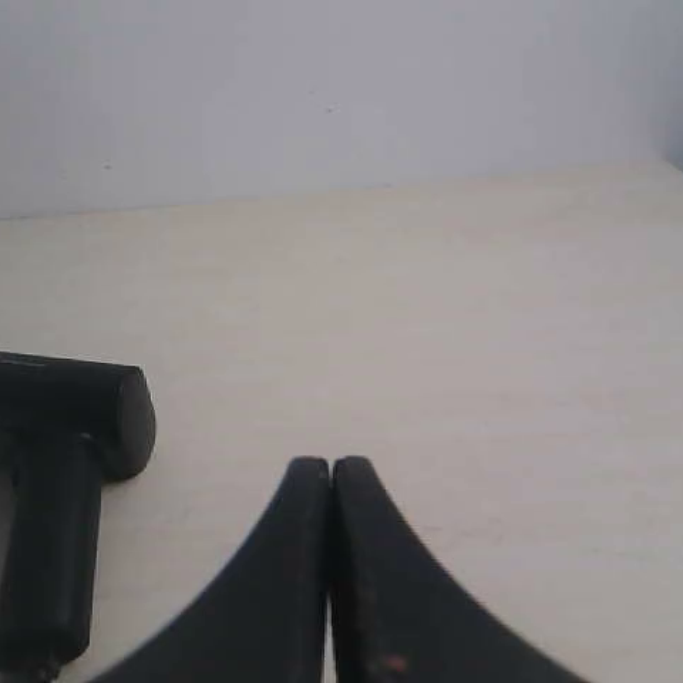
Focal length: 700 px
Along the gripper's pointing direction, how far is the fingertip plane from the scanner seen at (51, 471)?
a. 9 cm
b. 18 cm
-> b
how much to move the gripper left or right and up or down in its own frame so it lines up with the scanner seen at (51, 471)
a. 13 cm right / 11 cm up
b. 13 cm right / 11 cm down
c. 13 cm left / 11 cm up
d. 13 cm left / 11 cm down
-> d
